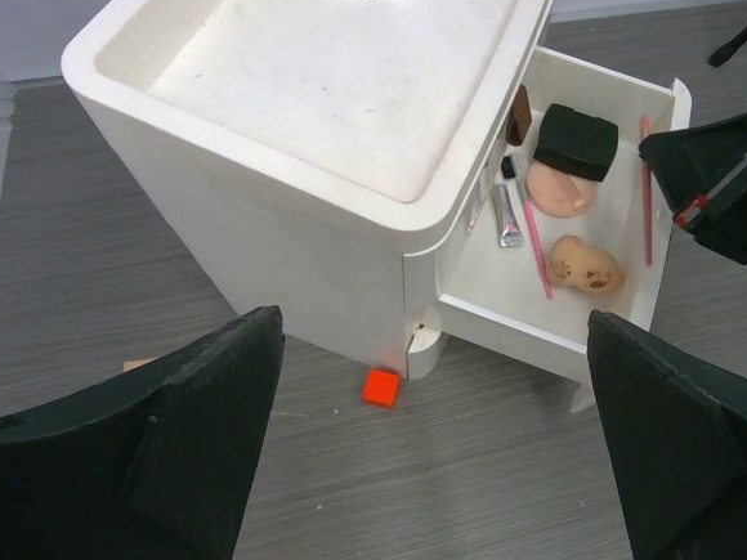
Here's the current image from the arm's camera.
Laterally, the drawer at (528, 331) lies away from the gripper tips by 2.2 inches right.
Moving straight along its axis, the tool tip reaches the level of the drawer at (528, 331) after 4.0 inches.
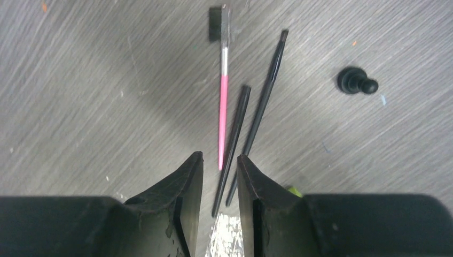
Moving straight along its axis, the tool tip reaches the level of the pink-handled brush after 3.6 inches.
